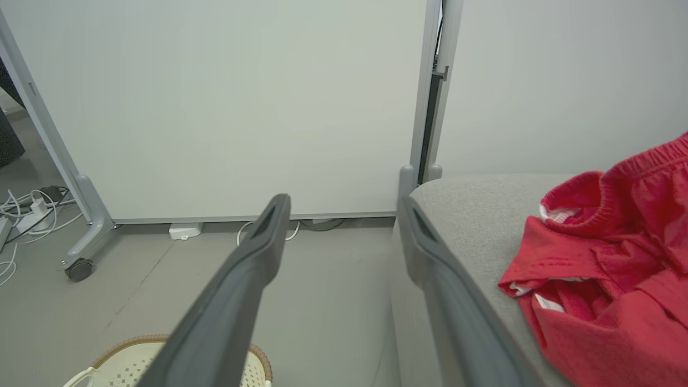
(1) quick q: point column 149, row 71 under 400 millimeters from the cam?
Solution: no
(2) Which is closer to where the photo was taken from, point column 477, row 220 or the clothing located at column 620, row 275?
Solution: clothing located at column 620, row 275
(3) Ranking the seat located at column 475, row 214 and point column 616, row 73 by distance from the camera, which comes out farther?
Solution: point column 616, row 73
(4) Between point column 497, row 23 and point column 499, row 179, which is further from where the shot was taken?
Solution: point column 497, row 23
